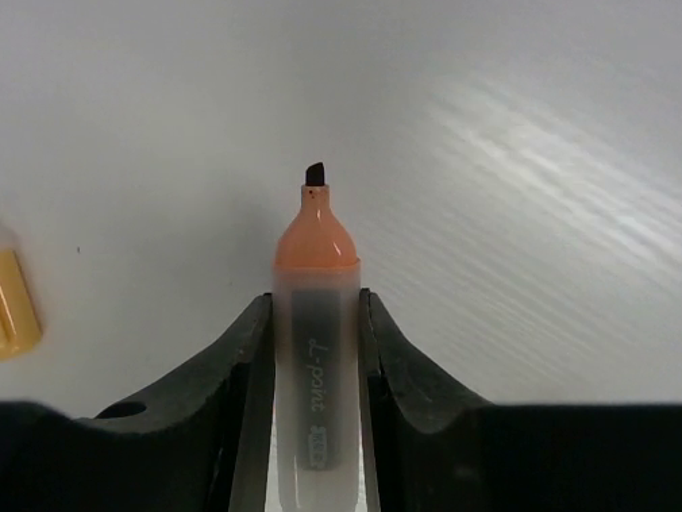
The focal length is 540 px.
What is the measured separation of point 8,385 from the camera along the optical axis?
203 mm

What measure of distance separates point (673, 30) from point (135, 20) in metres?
0.189

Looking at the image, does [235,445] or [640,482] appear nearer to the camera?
[640,482]

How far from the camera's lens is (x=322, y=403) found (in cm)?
13.7

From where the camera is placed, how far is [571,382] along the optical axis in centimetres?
20.0

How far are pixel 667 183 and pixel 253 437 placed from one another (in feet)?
0.563

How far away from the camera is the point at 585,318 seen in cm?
19.7

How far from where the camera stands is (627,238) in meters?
0.193

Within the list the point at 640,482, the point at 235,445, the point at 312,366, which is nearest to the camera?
the point at 640,482

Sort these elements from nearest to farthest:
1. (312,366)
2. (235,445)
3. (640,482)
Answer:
(640,482)
(235,445)
(312,366)

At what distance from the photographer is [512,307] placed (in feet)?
0.645

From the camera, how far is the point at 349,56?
186 mm

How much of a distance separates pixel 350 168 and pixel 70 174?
0.102 m

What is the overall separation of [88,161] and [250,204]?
61mm

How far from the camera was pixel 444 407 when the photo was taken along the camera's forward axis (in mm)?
75

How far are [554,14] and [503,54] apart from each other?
2.2cm

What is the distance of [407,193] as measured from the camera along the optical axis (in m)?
0.192

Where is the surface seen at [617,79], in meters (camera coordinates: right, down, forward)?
(0.098, -0.062, 0.185)

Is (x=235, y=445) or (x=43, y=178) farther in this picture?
(x=43, y=178)

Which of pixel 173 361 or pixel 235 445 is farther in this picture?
pixel 173 361

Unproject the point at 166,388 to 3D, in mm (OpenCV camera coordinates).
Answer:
(-28, 21, 86)

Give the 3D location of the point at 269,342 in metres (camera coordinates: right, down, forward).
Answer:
(-0.016, 0.020, 0.123)

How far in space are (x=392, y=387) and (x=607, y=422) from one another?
0.172 ft
